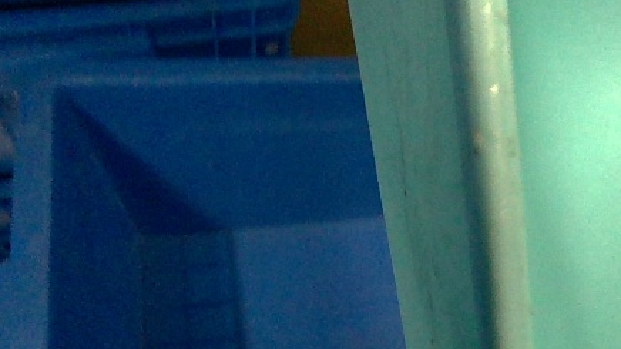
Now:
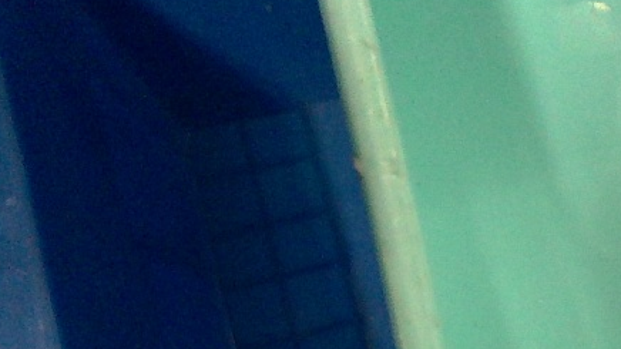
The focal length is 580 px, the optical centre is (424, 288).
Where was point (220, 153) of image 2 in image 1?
[164, 254]
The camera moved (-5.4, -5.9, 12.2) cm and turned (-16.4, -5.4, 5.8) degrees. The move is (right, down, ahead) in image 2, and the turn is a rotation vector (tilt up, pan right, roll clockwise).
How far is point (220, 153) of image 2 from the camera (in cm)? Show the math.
Match in image 1: (164, 254)
Lens distortion: small
Without the rotation = (164, 254) rotated by (16.4, 5.4, -5.8) degrees = (205, 110)
Shift in y = 110 - 153 = -43 px
Pixels from centre = 110 - 288 = -178 px
Depth = (focal length · move down - pixels from centre · move ahead) / shift = (580 · (-5.9) - (-178) · 12.2) / (-43) = (-3422 - (-2171.6)) / (-43) = -1250.4 / (-43) = 29.1 cm
